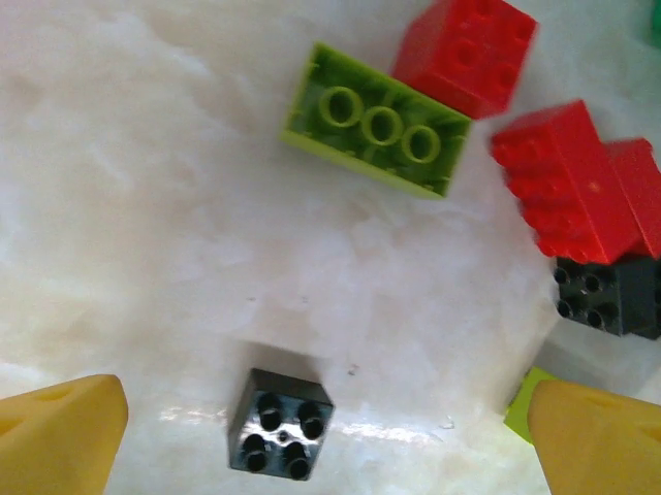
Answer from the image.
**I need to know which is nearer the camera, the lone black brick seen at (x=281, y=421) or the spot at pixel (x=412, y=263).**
The lone black brick seen at (x=281, y=421) is the nearer one.

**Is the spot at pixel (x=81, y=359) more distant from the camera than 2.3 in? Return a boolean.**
True

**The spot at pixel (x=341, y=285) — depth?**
Approximately 17 cm.

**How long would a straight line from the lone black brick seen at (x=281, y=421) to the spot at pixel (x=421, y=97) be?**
Roughly 12 cm in a straight line.

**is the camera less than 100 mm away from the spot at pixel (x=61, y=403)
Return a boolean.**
True

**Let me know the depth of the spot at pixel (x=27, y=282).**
Somewhere near 14 cm.

